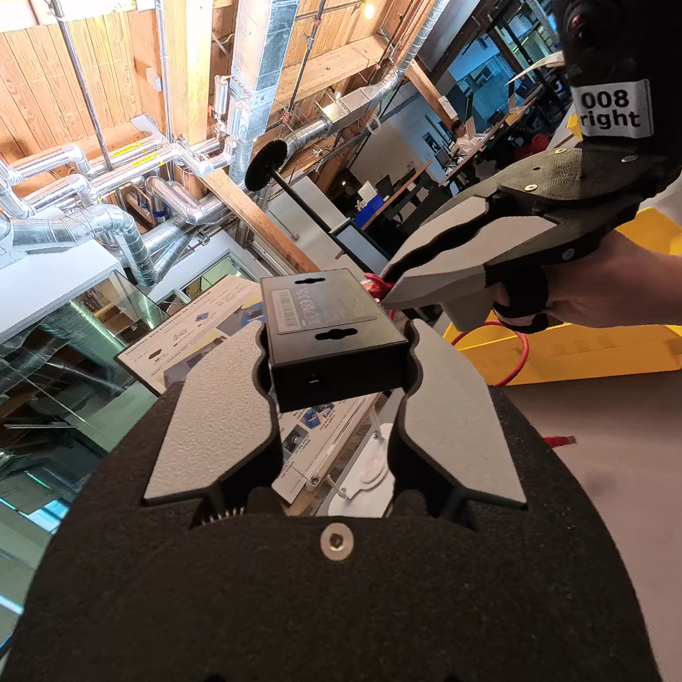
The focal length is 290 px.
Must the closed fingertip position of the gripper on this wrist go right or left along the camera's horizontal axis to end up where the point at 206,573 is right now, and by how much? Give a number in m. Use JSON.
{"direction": "left", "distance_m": 0.020}

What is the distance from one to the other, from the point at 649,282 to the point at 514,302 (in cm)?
8.6

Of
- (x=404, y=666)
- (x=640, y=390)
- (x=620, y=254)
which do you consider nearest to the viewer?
(x=404, y=666)

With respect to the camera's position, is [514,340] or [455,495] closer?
[455,495]

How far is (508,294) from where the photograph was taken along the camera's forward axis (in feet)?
0.52

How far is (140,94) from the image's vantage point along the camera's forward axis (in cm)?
265.7

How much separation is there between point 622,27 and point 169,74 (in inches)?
130.30

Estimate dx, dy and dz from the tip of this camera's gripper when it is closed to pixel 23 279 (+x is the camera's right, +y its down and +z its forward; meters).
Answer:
(-2.373, -0.453, 1.997)

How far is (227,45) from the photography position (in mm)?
2841

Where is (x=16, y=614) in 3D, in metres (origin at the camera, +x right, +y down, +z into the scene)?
(-3.847, 3.244, 3.396)

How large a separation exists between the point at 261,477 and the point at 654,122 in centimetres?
22.9

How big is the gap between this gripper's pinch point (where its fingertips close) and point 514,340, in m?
0.34

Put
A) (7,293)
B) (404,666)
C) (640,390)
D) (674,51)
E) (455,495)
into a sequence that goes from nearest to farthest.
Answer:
1. (404,666)
2. (455,495)
3. (674,51)
4. (640,390)
5. (7,293)

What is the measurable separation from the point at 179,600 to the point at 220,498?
0.066ft

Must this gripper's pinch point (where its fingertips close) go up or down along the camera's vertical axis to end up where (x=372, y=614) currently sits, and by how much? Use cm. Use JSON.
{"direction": "down", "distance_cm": 4.8}

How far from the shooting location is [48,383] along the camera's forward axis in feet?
14.55

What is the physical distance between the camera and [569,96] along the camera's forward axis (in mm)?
4628

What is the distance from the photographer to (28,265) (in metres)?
2.17

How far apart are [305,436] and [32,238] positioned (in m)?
2.85

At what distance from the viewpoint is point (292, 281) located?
0.15m

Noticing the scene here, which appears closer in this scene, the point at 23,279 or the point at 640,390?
the point at 640,390

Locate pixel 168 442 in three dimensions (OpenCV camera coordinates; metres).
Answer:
(-0.042, 0.025, 0.070)

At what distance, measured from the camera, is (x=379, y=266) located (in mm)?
1135

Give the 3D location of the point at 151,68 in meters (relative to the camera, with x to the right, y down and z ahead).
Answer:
(-1.549, -2.221, 2.334)

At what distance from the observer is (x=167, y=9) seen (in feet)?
6.33

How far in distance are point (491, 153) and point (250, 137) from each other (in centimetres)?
381.2

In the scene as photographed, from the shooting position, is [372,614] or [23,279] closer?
[372,614]
